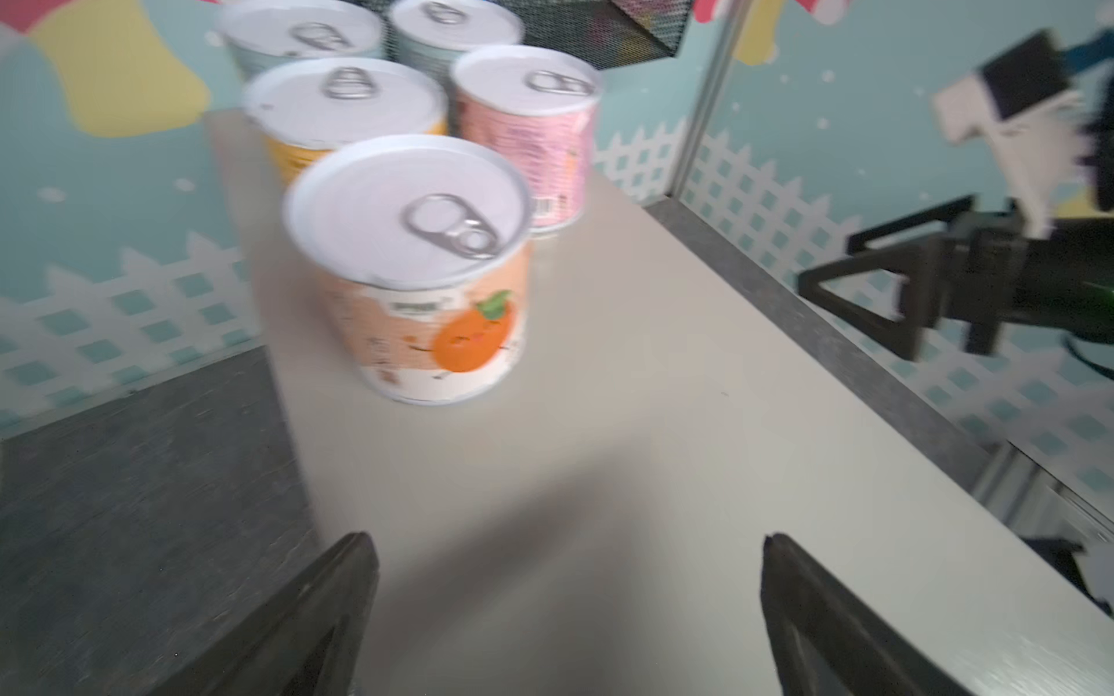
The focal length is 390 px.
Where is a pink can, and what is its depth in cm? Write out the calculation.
Pixel: (528, 93)
Edges: (460, 129), (592, 150)
Size in the image = √((592 − 460)² + (150 − 129)²) = 134 px
Real size ≈ 6.7 cm
Distance from the camera = focal length × real size / size in the image = 390 × 6.7 / 134 = 19.5 cm
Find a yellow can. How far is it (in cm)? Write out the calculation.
Pixel: (322, 105)
Edges: (262, 132), (430, 78)
Size in the image = √((430 − 262)² + (132 − 78)²) = 176 px
Real size ≈ 7.4 cm
Distance from the camera = focal length × real size / size in the image = 390 × 7.4 / 176 = 16.4 cm
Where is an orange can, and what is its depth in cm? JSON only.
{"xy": [408, 213], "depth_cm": 12.4}
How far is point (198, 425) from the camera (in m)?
0.481
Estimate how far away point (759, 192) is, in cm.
79.4
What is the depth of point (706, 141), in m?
0.852
